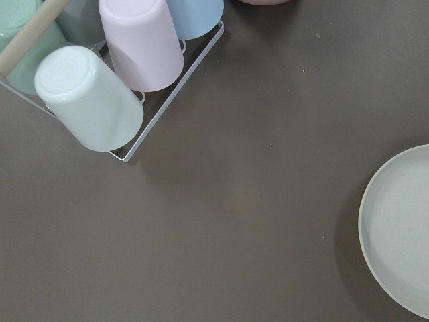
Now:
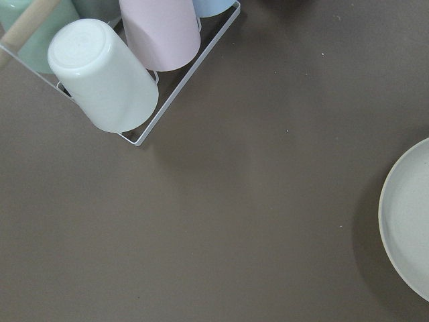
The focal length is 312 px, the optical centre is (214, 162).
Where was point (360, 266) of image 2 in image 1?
[343, 276]
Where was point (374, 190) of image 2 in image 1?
[354, 202]
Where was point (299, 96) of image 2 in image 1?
[281, 111]
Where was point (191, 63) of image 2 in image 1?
[176, 82]
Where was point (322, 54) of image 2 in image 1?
[303, 70]
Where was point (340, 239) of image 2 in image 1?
[322, 250]
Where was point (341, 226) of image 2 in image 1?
[323, 237]
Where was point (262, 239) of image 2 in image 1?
[247, 251]
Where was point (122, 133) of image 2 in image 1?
[110, 151]
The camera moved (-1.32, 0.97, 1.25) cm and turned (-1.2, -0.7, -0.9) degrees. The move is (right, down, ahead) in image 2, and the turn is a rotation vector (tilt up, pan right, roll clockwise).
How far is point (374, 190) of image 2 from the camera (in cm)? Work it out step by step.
Match in image 1: (354, 202)
Lens distortion: small
Corrected for the turn = (354, 202) rotated by (1.2, 0.7, 0.9) degrees = (358, 198)
Shift in x = 358 - 374 = -16 px
Pixels from centre = 358 - 214 = 144 px
Depth = (focal length × move right - pixels from centre × move ahead) / shift = (312 × (-1.32) - 144 × 1.25) / (-16) = (-411.84 - 180) / (-16) = -591.84 / (-16) = 37.0 cm
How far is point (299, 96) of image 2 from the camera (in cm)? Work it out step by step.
Match in image 1: (281, 111)
Lens distortion: small
Corrected for the turn = (281, 111) rotated by (1.2, 0.7, 0.9) degrees = (286, 105)
Shift in x = 286 - 299 = -13 px
Pixels from centre = 286 - 214 = 72 px
Depth = (focal length × move right - pixels from centre × move ahead) / shift = (312 × (-1.32) - 72 × 1.25) / (-13) = (-411.84 - 90) / (-13) = -501.84 / (-13) = 38.6 cm
